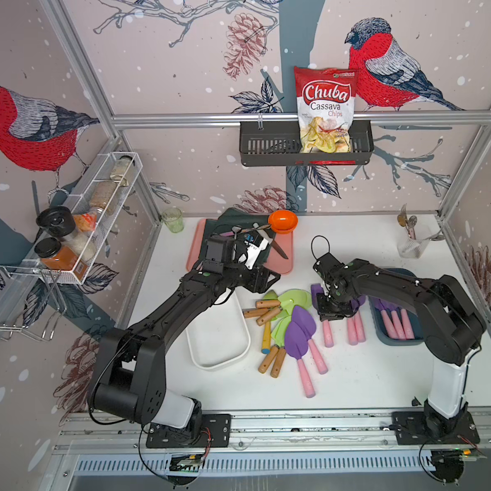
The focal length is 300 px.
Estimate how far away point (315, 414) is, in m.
0.779
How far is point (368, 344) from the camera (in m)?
0.889
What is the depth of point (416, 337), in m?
0.888
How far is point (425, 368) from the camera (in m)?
0.860
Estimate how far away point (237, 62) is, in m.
0.856
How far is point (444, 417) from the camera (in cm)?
63.1
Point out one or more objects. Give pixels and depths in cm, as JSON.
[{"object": "black lid spice jar", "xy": [58, 221], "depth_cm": 62.9}, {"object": "clear glass with cutlery", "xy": [409, 247], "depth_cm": 105.3}, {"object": "small green glass cup", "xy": [172, 216], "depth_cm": 118.0}, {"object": "white wire spice rack", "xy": [71, 259], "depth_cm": 64.2}, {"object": "orange spice jar", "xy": [53, 254], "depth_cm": 60.2}, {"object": "Chuba cassava chips bag", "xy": [325, 97], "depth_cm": 83.3}]
